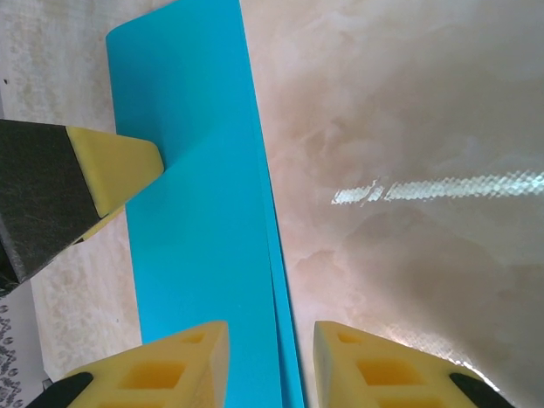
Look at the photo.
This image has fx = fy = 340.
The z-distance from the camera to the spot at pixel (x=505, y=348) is 8.5 cm.
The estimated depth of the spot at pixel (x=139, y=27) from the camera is 18.5 cm.
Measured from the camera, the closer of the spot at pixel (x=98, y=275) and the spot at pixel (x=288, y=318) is the spot at pixel (x=288, y=318).
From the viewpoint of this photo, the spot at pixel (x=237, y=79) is 14.3 cm away.
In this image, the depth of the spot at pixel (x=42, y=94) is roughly 38.1 cm.
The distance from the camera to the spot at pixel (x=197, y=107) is 16.0 cm.
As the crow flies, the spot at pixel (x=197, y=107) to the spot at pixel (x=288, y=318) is 10.2 cm.
